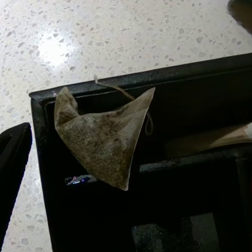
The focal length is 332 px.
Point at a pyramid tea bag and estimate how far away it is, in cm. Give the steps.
Position in the image: (102, 137)
Edge pixels: (55, 129), (141, 139)
Span in pixels = √((141 − 55)² + (139 − 129)²) = 87 px
Real span ≈ 3.3 cm
Distance from the camera = focal length × real span / span in pixels = 332 × 3.3 / 87 = 12.6 cm
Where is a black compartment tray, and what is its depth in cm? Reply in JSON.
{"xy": [209, 77], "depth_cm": 13.4}
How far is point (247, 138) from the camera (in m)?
0.16
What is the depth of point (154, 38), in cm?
24.0
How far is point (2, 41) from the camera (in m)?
0.25
